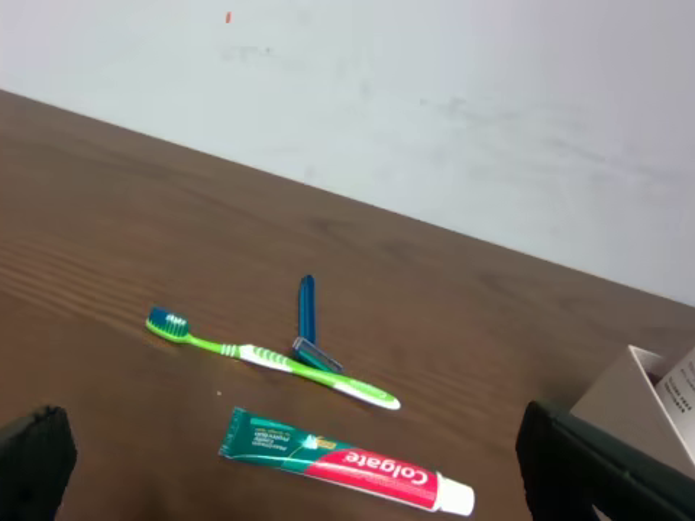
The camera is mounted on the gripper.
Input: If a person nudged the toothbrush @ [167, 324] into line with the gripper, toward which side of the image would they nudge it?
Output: right
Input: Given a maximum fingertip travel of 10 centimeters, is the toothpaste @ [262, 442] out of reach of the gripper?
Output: Yes.
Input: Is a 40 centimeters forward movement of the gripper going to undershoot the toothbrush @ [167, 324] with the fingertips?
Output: No.
